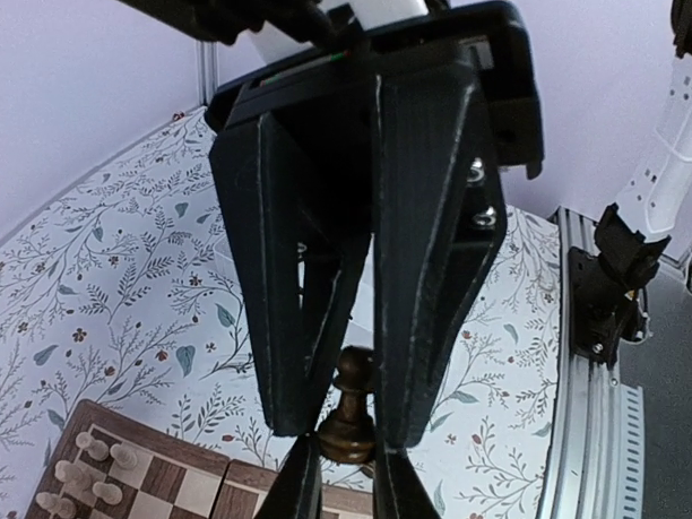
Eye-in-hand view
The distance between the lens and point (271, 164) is 0.090 meters.
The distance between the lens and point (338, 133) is 0.096 meters.
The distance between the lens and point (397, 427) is 0.073 meters.
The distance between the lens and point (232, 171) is 0.094 meters.
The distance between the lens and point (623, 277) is 0.367 meters.
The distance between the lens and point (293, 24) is 0.077 meters.
